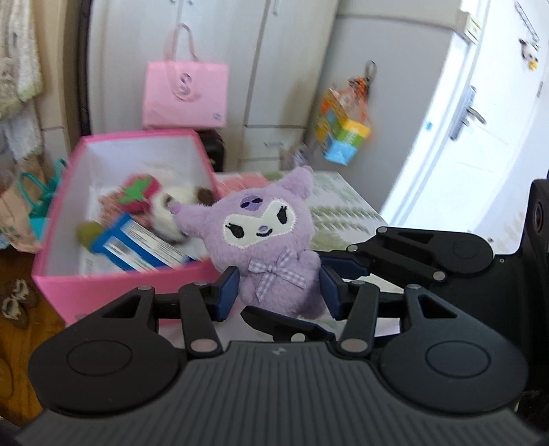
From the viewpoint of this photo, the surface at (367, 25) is 82.2 centimetres away.
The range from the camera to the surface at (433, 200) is 95.2 centimetres.
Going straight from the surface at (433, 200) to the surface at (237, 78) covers 99.2 centimetres.
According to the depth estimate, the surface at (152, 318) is 7.7 centimetres from the camera.
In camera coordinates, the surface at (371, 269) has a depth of 16.4 centimetres.
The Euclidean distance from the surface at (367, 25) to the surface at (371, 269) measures 111.2 centimetres.
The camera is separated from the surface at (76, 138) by 93.2 centimetres.
